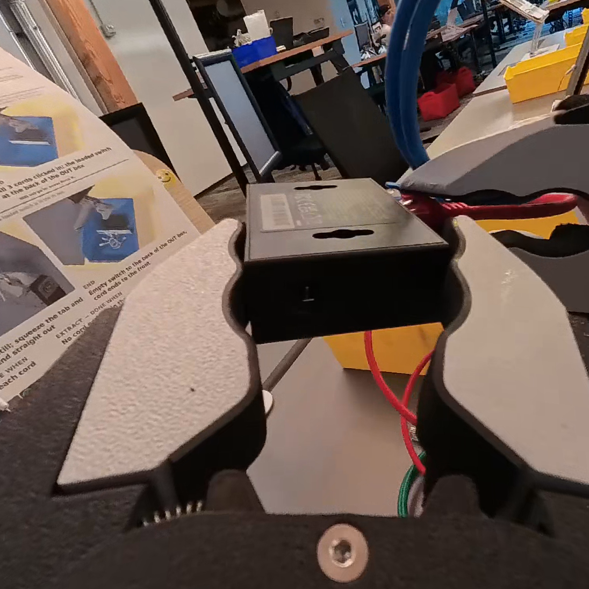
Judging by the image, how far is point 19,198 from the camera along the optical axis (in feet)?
1.408

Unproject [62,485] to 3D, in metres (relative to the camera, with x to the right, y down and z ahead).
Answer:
(-0.030, 0.025, 0.067)

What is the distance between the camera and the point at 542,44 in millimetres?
2156

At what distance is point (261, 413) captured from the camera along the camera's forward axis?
3.06 inches

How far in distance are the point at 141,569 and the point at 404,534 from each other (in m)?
0.030

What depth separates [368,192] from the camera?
0.146 meters

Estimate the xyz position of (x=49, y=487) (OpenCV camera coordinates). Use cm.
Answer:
(-3.2, 2.5, 6.7)

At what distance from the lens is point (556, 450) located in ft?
0.207

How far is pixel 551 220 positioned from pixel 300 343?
0.384 metres

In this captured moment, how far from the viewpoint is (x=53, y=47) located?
426.4 centimetres

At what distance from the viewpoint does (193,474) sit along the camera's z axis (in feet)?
0.232

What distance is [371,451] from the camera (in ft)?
1.468

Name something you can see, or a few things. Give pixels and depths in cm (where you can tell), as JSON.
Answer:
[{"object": "blue cord", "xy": [519, 23]}, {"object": "switch", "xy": [335, 241], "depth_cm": 11.1}]
